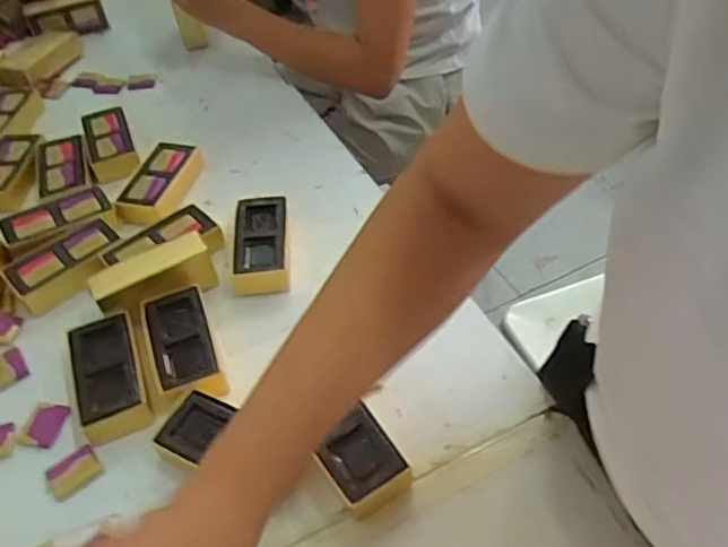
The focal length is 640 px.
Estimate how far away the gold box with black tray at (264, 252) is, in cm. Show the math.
Edge pixels: (256, 197), (261, 295)
Actual size ≈ 10.2 cm
Size in pixels = √((261 - 256)² + (295 - 197)²) = 98 px
Depth = focal length × actual size / size in pixels = 640 × 10.2 / 98 = 66.6 cm
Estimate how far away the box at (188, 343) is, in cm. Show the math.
Edge pixels: (187, 286), (221, 396)
Actual size ≈ 10.6 cm
Size in pixels = √((221 - 187)² + (396 - 286)²) = 115 px
Depth = focal length × actual size / size in pixels = 640 × 10.6 / 115 = 59.0 cm
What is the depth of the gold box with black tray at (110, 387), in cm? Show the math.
Edge pixels: (92, 321), (121, 437)
Actual size ≈ 10.7 cm
Size in pixels = √((121 - 92)² + (437 - 321)²) = 120 px
Depth = focal length × actual size / size in pixels = 640 × 10.7 / 120 = 57.1 cm
